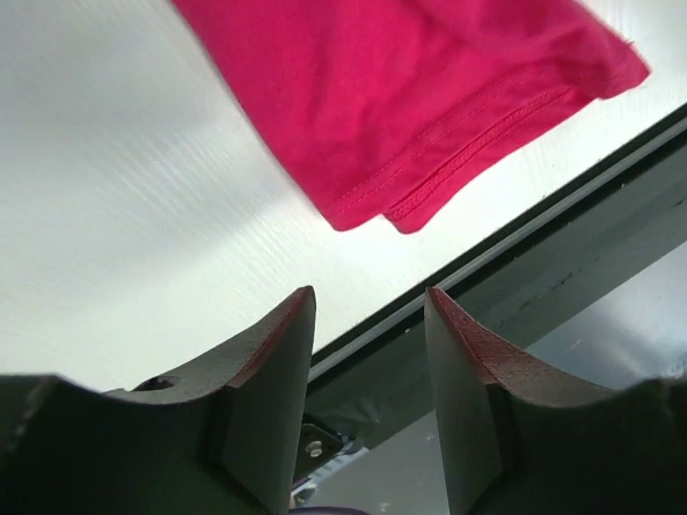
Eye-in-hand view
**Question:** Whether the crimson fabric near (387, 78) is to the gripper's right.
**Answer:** yes

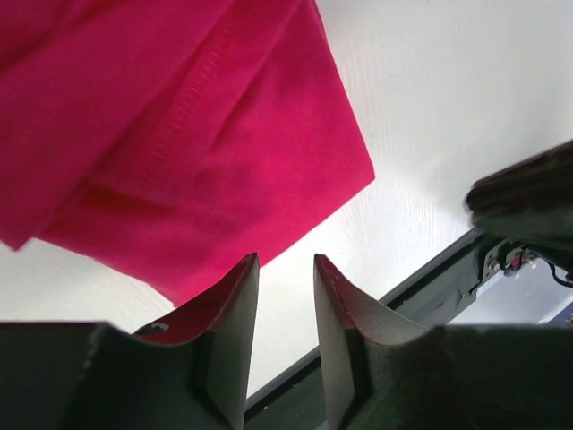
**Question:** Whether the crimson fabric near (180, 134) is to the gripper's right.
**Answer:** no

